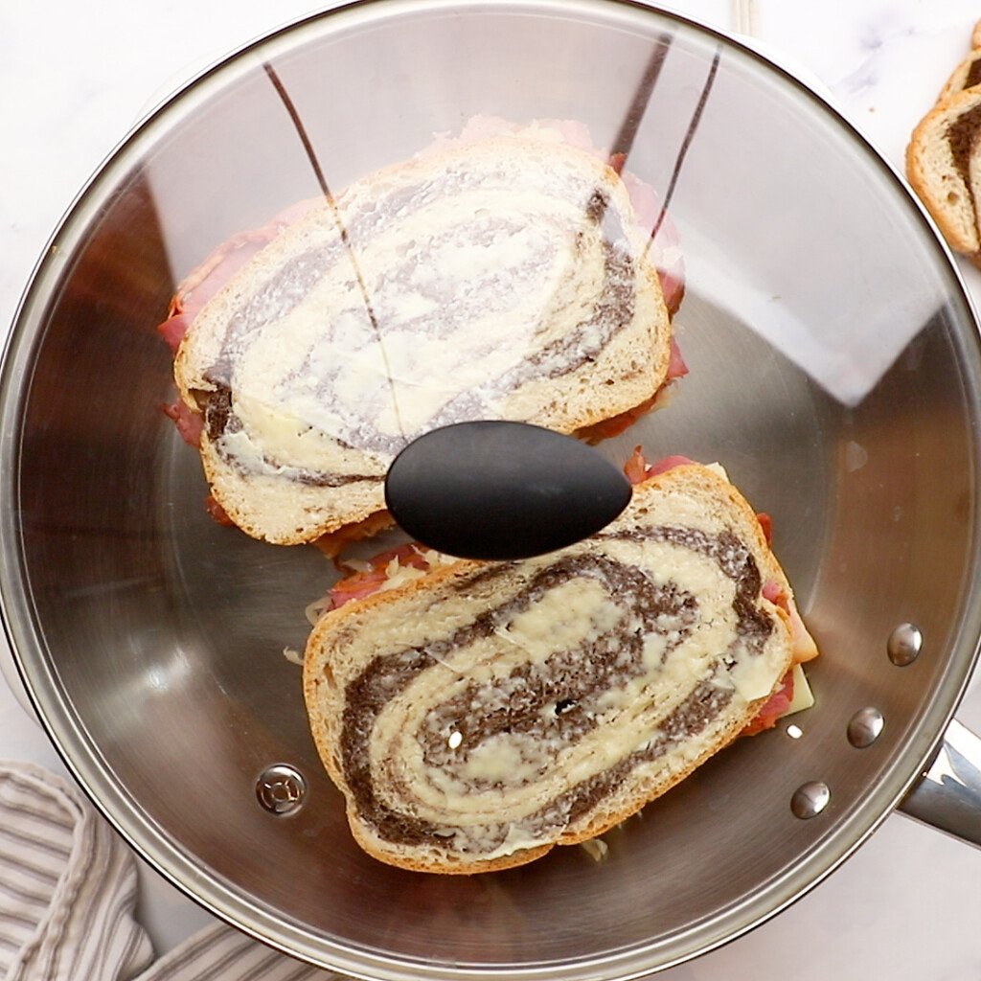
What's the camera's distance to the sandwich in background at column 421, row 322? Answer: Around 472 mm.
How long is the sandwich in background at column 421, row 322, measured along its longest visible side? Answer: Approximately 150 mm.
